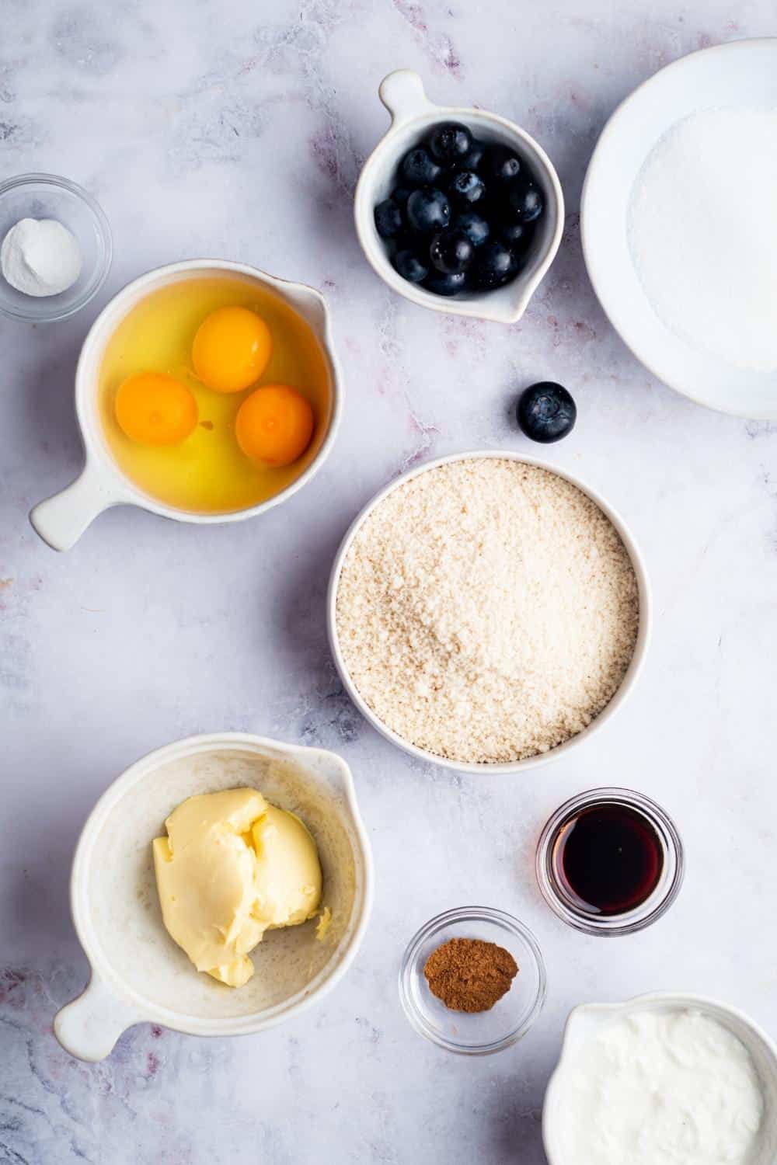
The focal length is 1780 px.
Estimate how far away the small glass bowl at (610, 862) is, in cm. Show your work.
Endpoints: (610, 788), (610, 937)
True size: about 6.7 cm
Apparent size = 937 - 788 = 149 px
Depth = focal length * true size / apparent size = 1780 * 6.7 / 149 = 80.0 cm
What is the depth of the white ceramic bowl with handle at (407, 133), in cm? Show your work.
Endpoints: (365, 163), (554, 259)
True size: about 9.1 cm
Apparent size = sqrt((554 - 365)^2 + (259 - 163)^2) = 212 px
Depth = focal length * true size / apparent size = 1780 * 9.1 / 212 = 76.4 cm
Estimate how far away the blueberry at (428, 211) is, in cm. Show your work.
Endpoints: (428, 188), (428, 235)
True size: about 2.0 cm
Apparent size = 235 - 188 = 47 px
Depth = focal length * true size / apparent size = 1780 * 2.0 / 47 = 75.7 cm
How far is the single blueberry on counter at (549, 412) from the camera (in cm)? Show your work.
Endpoints: (546, 380), (546, 444)
True size: about 2.8 cm
Apparent size = 444 - 380 = 64 px
Depth = focal length * true size / apparent size = 1780 * 2.8 / 64 = 77.9 cm
